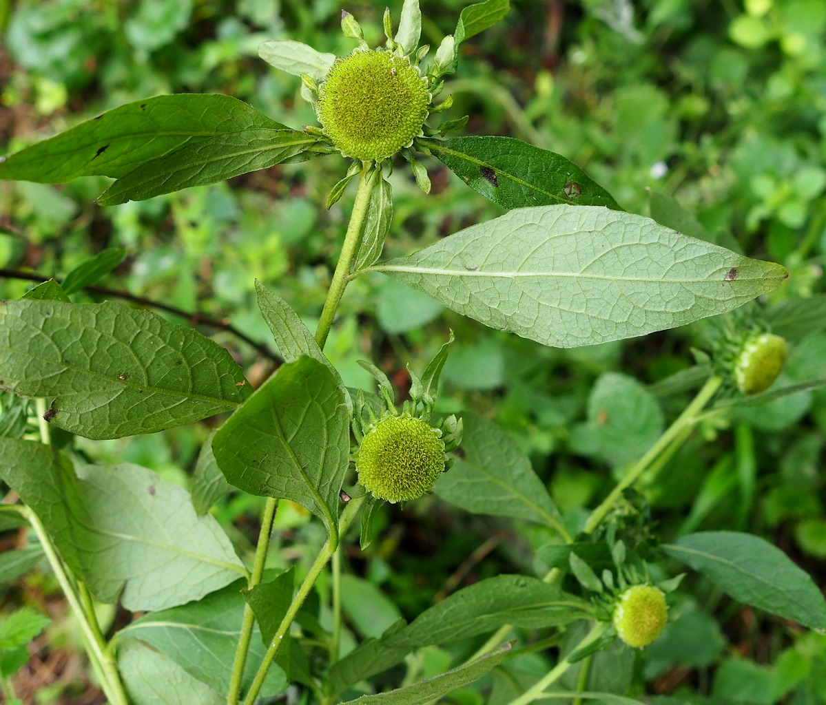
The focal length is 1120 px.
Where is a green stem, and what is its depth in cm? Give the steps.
Pixel: (345, 256)
Edge pixels: (319, 347), (368, 164)
Size in pixels = √((368 - 319)² + (347 - 164)²) = 189 px
Actual size ≈ 3.7 cm
Distance from the camera = focal length · actual size / size in pixels = 1120 · 3.7 / 189 = 21.9 cm
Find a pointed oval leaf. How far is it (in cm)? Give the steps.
Pixel: (581, 274)
Edge pixels: (370, 268), (780, 281)
Size in pixels = √((780 - 370)² + (281 - 268)²) = 410 px
Actual size ≈ 7.7 cm
Distance from the camera = focal length · actual size / size in pixels = 1120 · 7.7 / 410 = 21.0 cm
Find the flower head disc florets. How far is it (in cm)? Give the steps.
Pixel: (373, 104)
Edge pixels: (331, 139), (417, 69)
Size in pixels = √((417 - 331)² + (139 - 69)²) = 111 px
Actual size ≈ 2.1 cm
Distance from the camera = focal length · actual size / size in pixels = 1120 · 2.1 / 111 = 21.2 cm
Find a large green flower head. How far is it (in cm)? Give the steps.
Pixel: (402, 438)
Edge pixels: (389, 500), (452, 335)
Size in pixels = √((452 - 389)² + (500 - 335)²) = 177 px
Actual size ≈ 3.3 cm
Distance from the camera = focal length · actual size / size in pixels = 1120 · 3.3 / 177 = 20.9 cm
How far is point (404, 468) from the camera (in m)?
0.210
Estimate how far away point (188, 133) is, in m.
0.210
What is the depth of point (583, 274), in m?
0.211
